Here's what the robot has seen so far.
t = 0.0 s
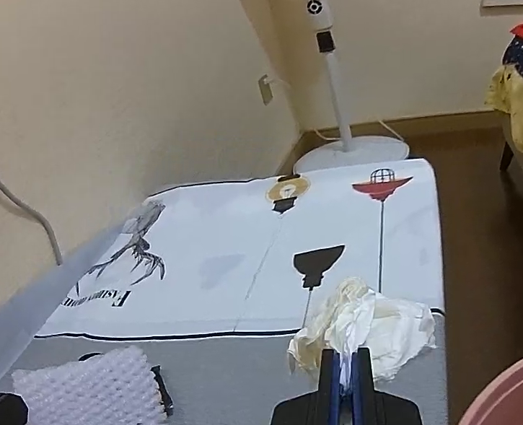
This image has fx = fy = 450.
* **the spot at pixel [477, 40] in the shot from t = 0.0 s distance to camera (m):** 1.3
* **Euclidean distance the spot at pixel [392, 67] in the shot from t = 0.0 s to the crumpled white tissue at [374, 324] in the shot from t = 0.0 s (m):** 1.5
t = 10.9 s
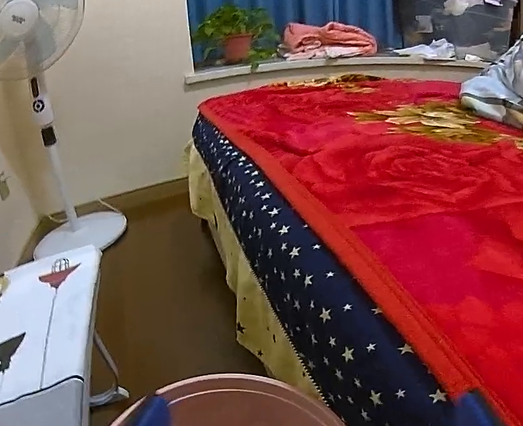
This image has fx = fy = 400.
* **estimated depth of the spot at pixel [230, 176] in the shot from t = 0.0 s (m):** 1.1
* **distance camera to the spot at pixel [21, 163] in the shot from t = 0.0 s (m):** 0.5
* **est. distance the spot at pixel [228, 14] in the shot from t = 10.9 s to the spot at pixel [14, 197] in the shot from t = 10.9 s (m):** 1.2
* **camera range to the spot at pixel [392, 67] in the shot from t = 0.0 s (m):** 1.5
